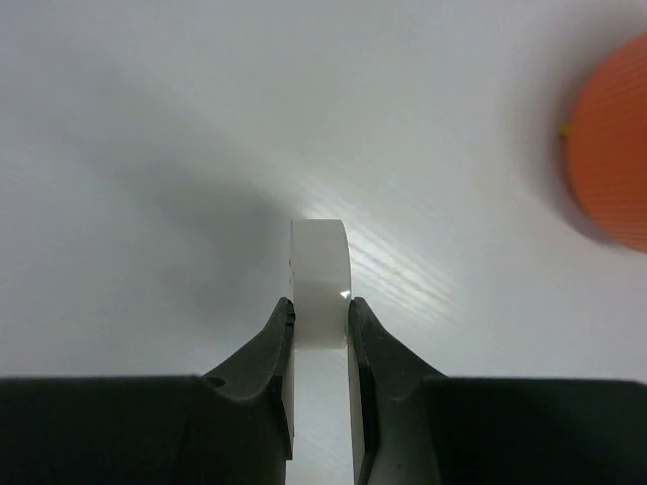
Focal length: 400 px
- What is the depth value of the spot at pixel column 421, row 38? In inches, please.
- Its depth is about 10.0in.
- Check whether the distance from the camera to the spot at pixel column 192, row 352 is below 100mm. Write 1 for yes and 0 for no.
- 0
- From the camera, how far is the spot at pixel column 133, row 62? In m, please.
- Approximately 0.234m.
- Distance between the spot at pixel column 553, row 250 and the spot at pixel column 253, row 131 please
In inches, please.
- 8.6in or so.
